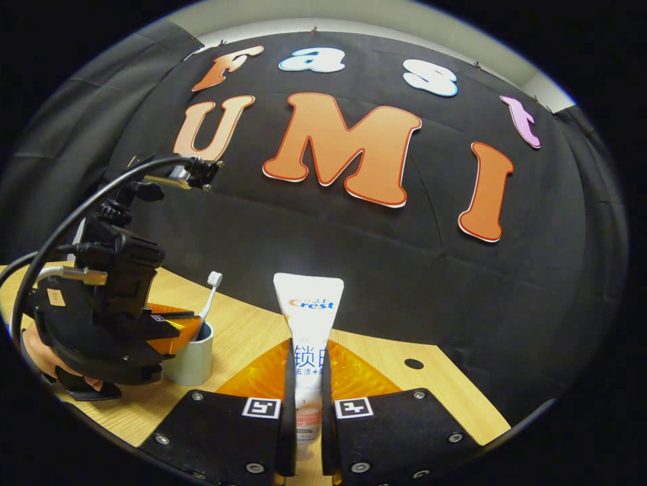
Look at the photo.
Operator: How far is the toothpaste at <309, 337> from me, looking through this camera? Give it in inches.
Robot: 4.9 in.
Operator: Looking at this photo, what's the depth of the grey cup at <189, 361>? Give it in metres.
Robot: 0.164 m.
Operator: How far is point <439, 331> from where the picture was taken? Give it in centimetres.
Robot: 46.1 cm.
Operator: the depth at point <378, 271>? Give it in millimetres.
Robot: 465 mm.
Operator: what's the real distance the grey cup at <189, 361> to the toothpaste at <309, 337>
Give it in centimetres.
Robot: 15.9 cm.
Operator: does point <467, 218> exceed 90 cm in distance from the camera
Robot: No.
